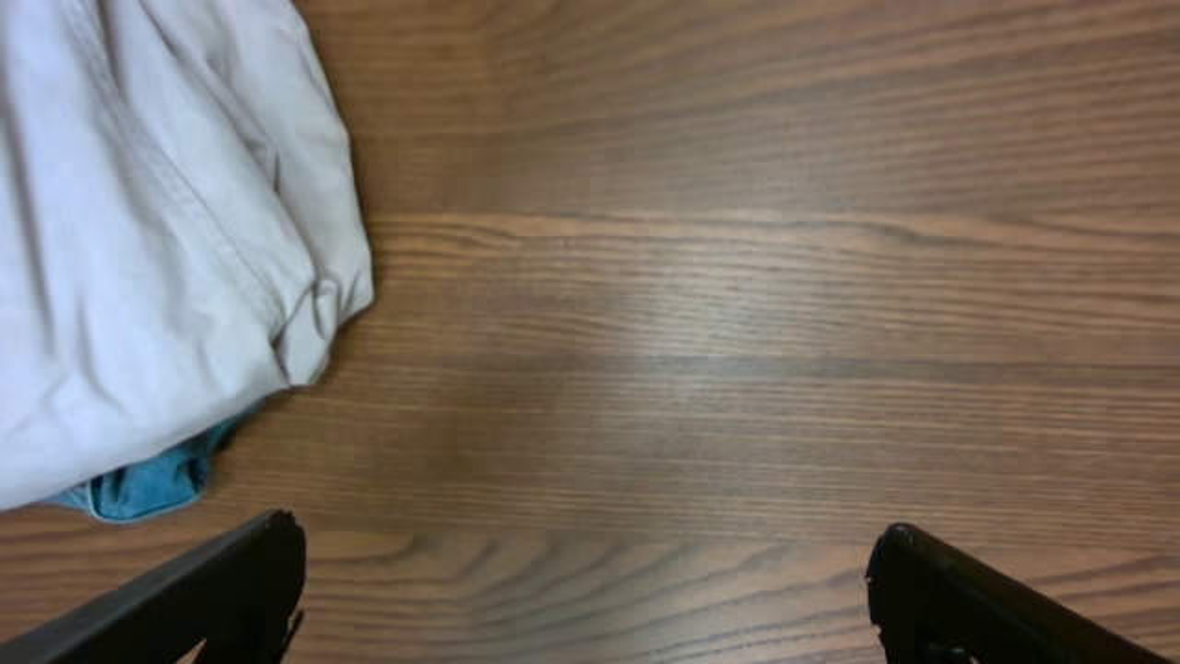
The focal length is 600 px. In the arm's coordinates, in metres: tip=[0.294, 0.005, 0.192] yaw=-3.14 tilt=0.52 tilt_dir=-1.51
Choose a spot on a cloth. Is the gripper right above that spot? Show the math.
Cloth: at (187, 279)
Spot straight below the gripper: (602, 426)
Offset right in the image ≈ -0.159 m
Offset up in the image ≈ 0.060 m
Image right, in the arm's axes = (cos(yaw), sin(yaw)) = (cos(-3.14), sin(-3.14)) = (-1.000, -0.002)
Image up, in the arm's axes = (-sin(yaw), cos(yaw)) = (0.002, -1.000)
Move = offset right × image right + offset up × image up = -0.159 × (-1.000, -0.002) + 0.060 × (0.002, -1.000) = (0.159, -0.060) m
Target = tip + move = (0.294, 0.005) + (0.159, -0.060) = (0.453, -0.055) m
Length of the move = √(0.159² + (-0.060)²) = 0.170 m
Lined up (within 0.02 m)? 0.170 ≥ 0.02, so no
